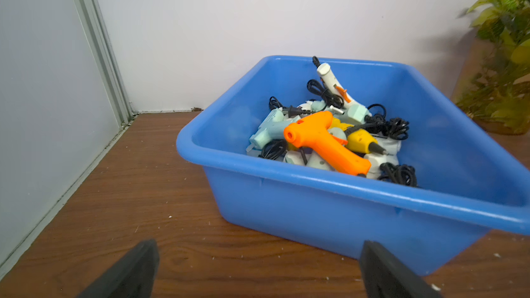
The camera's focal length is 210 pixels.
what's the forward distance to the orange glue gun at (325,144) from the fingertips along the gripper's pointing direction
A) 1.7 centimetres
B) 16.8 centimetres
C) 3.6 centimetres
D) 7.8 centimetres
B)
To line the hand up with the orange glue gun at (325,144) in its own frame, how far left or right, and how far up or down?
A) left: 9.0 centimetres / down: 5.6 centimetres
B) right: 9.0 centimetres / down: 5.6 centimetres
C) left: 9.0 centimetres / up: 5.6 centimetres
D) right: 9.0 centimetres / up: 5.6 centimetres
B)
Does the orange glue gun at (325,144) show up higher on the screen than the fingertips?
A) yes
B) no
A)
